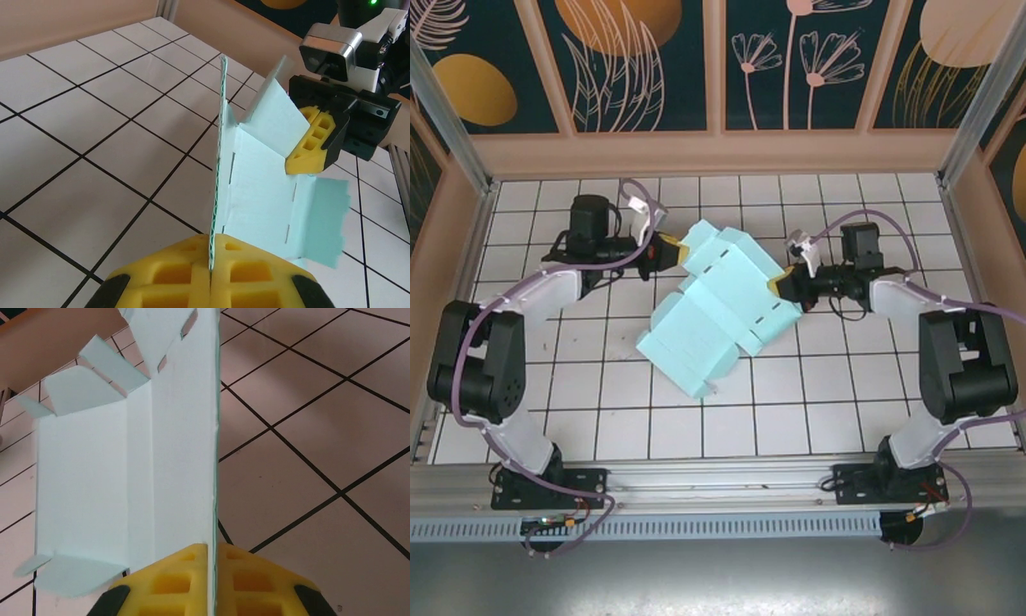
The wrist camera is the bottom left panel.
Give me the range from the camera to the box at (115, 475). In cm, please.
~22.1 centimetres
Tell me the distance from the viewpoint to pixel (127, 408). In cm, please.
~22.5 centimetres
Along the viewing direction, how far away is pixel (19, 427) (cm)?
~49.3 centimetres
